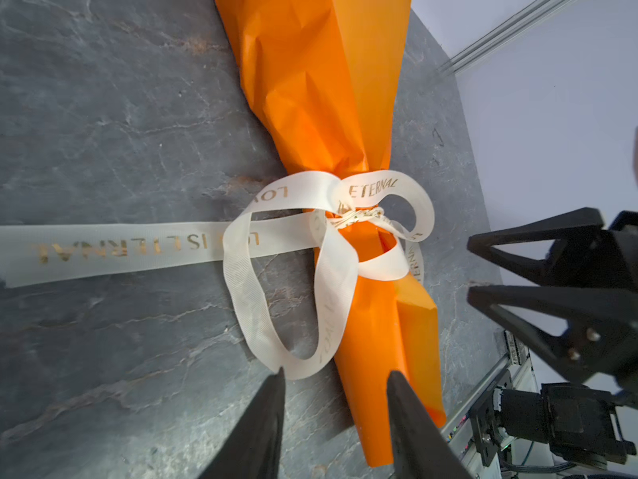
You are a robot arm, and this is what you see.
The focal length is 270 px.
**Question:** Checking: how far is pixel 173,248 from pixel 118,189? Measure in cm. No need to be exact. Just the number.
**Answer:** 4

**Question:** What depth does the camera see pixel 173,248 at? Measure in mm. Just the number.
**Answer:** 164

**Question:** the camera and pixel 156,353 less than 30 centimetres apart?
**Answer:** yep

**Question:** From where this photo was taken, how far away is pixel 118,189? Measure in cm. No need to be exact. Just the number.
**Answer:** 15

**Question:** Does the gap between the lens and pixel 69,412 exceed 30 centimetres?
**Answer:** nope

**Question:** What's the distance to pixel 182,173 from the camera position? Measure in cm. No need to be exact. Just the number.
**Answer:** 18

